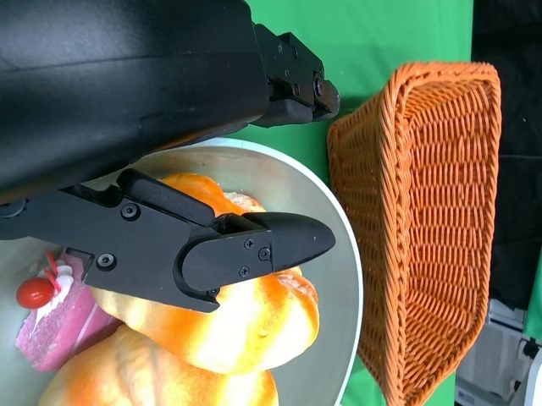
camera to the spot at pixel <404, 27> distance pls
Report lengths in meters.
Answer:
0.335 m, roughly.
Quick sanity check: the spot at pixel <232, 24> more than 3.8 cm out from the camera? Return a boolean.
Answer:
True
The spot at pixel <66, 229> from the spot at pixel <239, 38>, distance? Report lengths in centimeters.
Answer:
About 6.5 cm.
